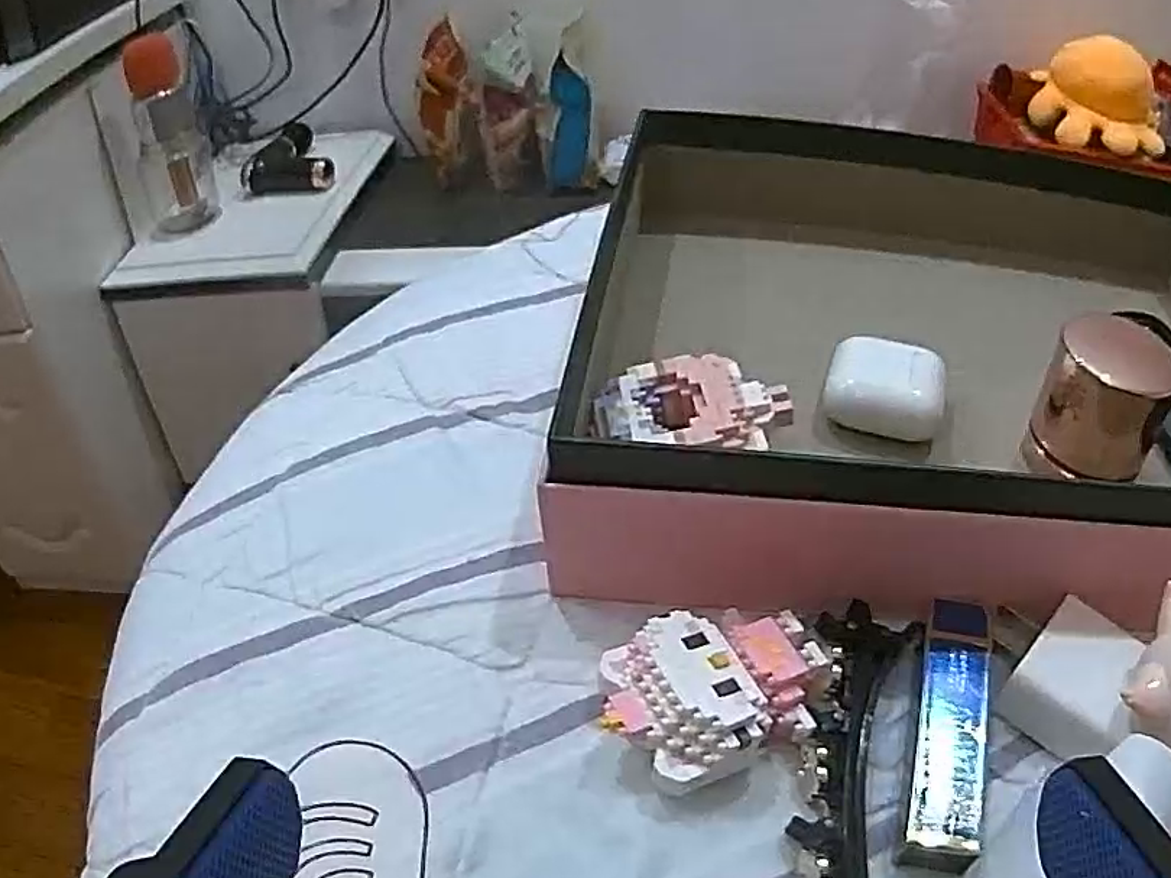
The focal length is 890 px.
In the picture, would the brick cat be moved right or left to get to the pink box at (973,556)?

right

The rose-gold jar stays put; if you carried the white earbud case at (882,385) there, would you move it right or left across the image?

right

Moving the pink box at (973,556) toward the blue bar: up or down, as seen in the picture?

down

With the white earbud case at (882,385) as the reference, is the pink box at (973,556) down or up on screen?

down

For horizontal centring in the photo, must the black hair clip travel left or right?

left

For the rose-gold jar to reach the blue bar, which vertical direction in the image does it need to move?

down

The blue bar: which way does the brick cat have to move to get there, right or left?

right

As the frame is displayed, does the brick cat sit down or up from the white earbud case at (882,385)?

down

